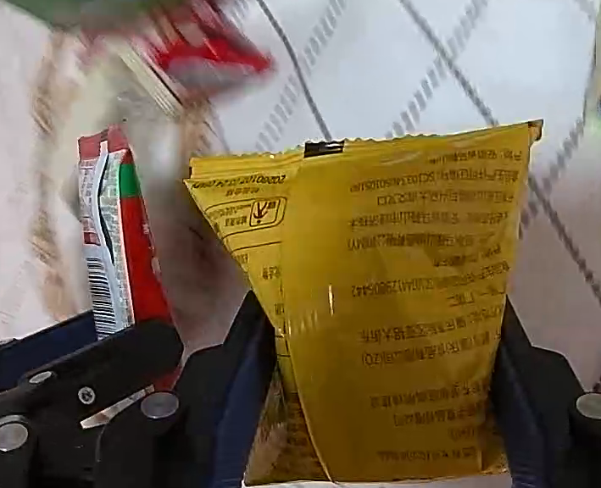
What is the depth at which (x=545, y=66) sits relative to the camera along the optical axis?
0.16 metres

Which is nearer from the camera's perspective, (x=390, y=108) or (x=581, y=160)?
(x=581, y=160)

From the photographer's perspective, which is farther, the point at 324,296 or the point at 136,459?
the point at 324,296

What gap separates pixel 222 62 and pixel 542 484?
217 mm

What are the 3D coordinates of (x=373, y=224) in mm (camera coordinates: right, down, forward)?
(14, -4, 100)

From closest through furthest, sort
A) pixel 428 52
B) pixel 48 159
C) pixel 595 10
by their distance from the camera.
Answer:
pixel 595 10 < pixel 428 52 < pixel 48 159

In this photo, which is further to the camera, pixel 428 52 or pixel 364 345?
pixel 428 52

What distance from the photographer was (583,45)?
15.3 cm

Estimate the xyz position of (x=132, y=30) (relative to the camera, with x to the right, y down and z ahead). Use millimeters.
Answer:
(-98, -115, 267)

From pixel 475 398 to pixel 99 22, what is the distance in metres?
0.29

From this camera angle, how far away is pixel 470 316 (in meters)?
0.09

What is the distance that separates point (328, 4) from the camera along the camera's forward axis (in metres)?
0.21

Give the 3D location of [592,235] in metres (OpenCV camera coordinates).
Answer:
(0.097, -0.001, 0.156)

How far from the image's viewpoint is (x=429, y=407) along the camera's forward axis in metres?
0.10

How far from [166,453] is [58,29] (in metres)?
0.32

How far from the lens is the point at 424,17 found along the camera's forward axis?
0.18m

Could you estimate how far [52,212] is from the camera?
0.34 m

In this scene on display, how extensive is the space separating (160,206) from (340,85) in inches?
4.31

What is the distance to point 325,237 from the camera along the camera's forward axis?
103 mm

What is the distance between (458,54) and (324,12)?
65 mm

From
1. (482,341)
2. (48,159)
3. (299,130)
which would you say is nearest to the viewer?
(482,341)

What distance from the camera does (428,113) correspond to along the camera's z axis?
0.18 m
